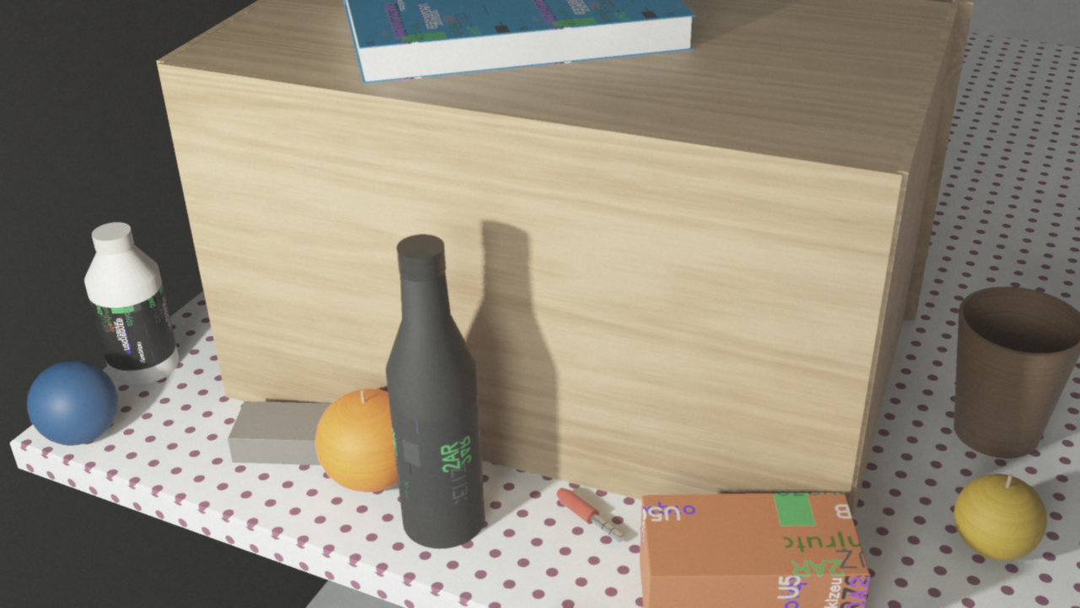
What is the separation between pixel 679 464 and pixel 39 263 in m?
0.724

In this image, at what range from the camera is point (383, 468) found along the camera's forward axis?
0.868m

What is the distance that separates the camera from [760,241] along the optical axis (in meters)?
0.740

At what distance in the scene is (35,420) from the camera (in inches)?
36.37

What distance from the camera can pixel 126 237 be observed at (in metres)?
0.969

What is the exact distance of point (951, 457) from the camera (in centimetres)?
92.5

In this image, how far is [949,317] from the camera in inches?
42.60

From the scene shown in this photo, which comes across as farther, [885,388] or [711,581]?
[885,388]

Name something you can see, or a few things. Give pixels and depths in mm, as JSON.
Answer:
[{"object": "plug", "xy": [586, 513], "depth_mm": 867}, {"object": "cup", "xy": [1007, 379], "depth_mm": 874}]

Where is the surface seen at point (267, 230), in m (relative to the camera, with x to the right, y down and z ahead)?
(-0.200, -0.054, 0.889)

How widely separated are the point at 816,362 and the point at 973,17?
355.8cm

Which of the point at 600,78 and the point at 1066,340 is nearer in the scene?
the point at 600,78

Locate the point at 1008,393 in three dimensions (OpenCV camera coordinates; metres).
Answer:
(0.342, 0.065, 0.881)

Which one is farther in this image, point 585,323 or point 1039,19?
point 1039,19

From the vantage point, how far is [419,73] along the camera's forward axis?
2.671ft

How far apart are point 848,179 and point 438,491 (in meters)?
0.342

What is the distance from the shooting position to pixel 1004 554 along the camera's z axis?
0.811 metres

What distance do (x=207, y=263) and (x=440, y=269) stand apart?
0.867 feet
